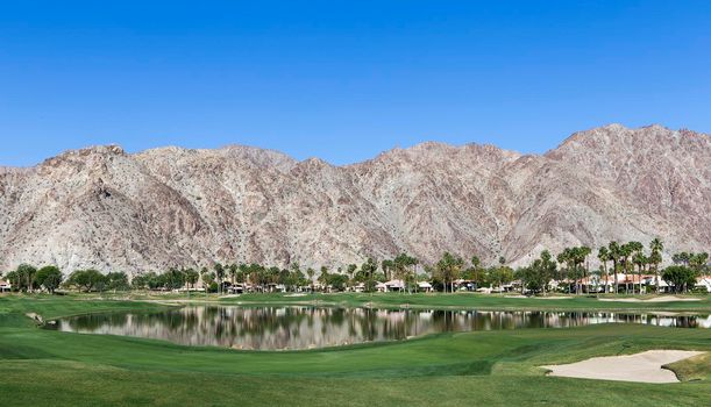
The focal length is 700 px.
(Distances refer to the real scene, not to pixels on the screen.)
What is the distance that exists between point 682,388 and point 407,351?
2245cm

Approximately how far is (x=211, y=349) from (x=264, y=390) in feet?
99.2

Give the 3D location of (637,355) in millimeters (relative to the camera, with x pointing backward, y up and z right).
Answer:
(-36969, -7987, 14810)

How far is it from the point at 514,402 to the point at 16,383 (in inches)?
544

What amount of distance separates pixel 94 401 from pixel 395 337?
5413 centimetres

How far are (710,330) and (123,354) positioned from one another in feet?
135

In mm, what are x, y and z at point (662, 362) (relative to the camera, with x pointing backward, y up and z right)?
(-34938, -7895, 15269)

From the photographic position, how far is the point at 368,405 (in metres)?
19.8

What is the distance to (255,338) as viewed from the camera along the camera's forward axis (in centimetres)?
7112

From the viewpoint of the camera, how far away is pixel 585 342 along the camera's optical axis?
43719 millimetres

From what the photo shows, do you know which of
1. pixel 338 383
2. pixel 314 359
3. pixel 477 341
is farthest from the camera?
pixel 477 341

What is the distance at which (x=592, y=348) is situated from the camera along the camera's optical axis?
130 ft

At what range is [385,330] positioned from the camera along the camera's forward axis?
79000 millimetres

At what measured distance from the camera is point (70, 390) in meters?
18.1

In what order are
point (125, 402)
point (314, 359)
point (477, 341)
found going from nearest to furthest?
point (125, 402) < point (314, 359) < point (477, 341)

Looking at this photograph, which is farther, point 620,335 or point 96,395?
point 620,335

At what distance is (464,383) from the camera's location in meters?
23.7

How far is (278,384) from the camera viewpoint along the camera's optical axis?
72.0ft

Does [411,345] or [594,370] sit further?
[411,345]

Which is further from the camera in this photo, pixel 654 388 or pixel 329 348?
pixel 329 348

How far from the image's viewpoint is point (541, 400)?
21094 millimetres

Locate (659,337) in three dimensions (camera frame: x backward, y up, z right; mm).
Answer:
(-46969, -8981, 20294)

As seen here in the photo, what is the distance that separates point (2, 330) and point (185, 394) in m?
40.7
